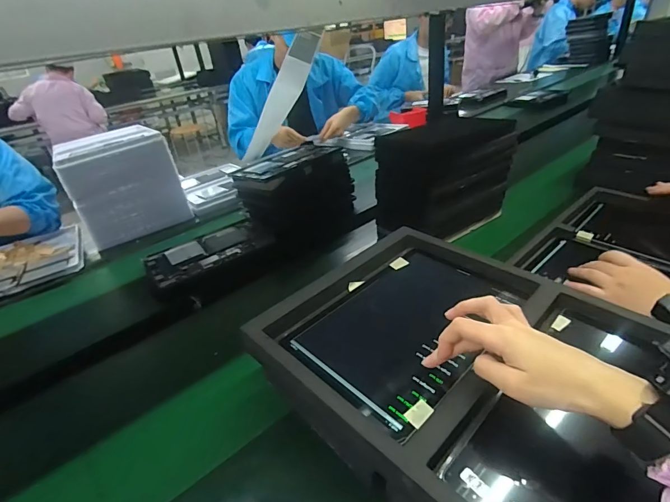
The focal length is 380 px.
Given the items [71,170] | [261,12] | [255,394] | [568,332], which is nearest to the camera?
[261,12]

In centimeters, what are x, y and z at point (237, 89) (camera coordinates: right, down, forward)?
(-36.4, -60.1, 141.2)

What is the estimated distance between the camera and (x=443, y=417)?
1.023 ft

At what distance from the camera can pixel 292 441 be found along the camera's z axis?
43.4 cm

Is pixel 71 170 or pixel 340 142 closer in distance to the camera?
pixel 71 170

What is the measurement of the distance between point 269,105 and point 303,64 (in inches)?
6.77

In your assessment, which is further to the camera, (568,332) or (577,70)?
(577,70)

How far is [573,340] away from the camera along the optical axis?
1.264 ft

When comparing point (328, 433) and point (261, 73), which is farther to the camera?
point (261, 73)

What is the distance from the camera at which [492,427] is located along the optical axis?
14.55 inches

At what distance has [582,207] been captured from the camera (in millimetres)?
775

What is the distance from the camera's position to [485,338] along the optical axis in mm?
296

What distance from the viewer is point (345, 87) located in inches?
59.89

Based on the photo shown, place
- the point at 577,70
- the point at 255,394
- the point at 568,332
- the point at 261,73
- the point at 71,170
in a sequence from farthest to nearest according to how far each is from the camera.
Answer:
the point at 577,70, the point at 261,73, the point at 71,170, the point at 255,394, the point at 568,332

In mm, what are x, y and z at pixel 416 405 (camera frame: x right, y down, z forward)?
(72, 137, 335)

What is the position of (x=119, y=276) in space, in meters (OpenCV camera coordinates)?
(-0.506, 0.060, 0.889)

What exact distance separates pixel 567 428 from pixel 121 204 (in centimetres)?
97.9

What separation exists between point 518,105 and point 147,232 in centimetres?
153.3

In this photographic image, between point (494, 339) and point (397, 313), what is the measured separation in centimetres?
16.2

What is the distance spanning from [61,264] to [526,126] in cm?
154.2

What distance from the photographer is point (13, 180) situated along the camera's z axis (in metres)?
0.99

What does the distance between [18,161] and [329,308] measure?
3.517 feet

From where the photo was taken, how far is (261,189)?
2.751 feet
